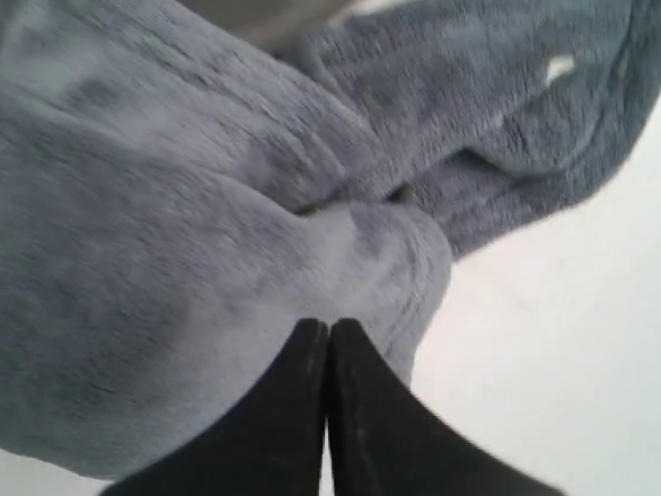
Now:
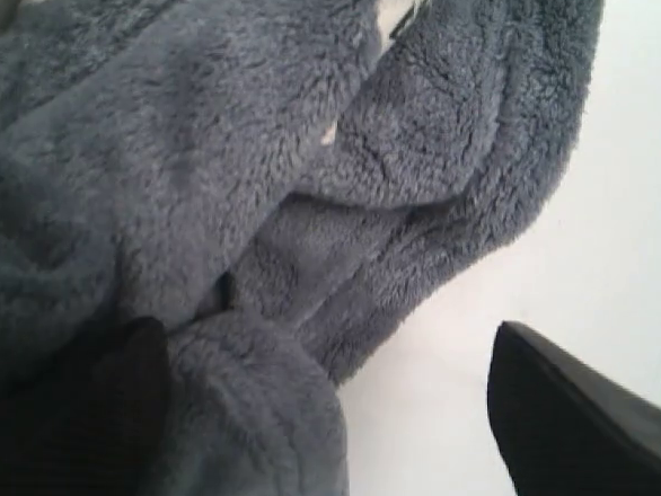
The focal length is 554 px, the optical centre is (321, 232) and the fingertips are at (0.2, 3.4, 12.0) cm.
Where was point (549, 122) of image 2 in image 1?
[618, 143]
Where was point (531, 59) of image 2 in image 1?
[616, 112]
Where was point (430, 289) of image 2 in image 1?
[513, 227]
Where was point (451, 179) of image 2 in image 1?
[559, 160]
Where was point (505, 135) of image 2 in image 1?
[594, 145]
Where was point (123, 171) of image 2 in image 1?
[394, 107]
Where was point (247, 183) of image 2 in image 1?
[456, 129]
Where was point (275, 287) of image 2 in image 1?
[430, 198]
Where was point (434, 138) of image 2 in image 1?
[556, 136]
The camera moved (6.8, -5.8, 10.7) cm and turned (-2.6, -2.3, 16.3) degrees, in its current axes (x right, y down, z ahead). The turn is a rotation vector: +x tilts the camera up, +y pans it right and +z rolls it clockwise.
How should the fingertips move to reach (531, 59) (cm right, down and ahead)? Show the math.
In image 1: (616, 112)
Lens distortion: small
Without the rotation = (616, 112) rotated by (2.6, 2.3, -16.3) degrees = (598, -2)
Parallax in x = 598 - 531 = 67 px
Pixels from centre = 598 - 321 = 277 px
Depth = (focal length * move right - pixels from centre * move ahead) / parallax = (554 * 6.8 - 277 * 10.7) / 67 = (3767.2 - 2963.9) / 67 = 803.3 / 67 = 12.0 cm
Right of the camera = (x - centre x) * depth / focal length = (531 - 321) * 12.0 / 554 = 4.5 cm
Down from the camera = (y - centre y) * depth / focal length = (59 - 232) * 12.0 / 554 = -3.7 cm
From the fingertips = (right, down, depth) - fingertips = (4.5, -3.7, 12.0) - (0.2, 3.4, 12.0) = (4.3, -7.1, 0.0) cm
Between the fingers? no
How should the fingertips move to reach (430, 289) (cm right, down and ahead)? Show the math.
In image 1: (513, 227)
Lens distortion: small
Without the rotation = (513, 227) rotated by (2.6, 2.3, -16.3) degrees = (526, 144)
Parallax in y = 144 - 289 = -145 px
Pixels from centre = 144 - 232 = -88 px
Depth = (focal length * move down - pixels from centre * move ahead) / parallax = (554 * (-5.8) - (-88) * 10.7) / (-145) = (-3213.2 - (-941.6)) / (-145) = -2271.6 / (-145) = 15.7 cm
Right of the camera = (x - centre x) * depth / focal length = (430 - 321) * 15.7 / 554 = 3.1 cm
Down from the camera = (y - centre y) * depth / focal length = (289 - 232) * 15.7 / 554 = 1.6 cm
From the fingertips = (right, down, depth) - fingertips = (3.1, 1.6, 15.7) - (0.2, 3.4, 12.0) = (2.9, -1.8, 3.7) cm
Between the fingers? no
